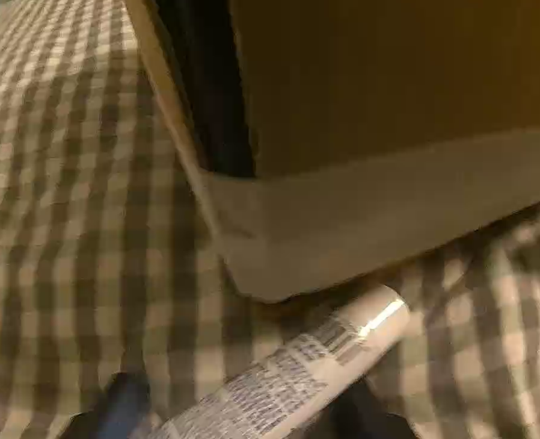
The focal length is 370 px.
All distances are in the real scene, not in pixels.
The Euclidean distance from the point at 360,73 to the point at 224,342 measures 94 mm.
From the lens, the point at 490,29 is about 43 mm away.
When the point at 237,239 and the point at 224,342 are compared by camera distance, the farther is the point at 224,342.
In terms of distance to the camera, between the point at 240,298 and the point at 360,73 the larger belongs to the point at 240,298.
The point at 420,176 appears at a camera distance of 69 mm.
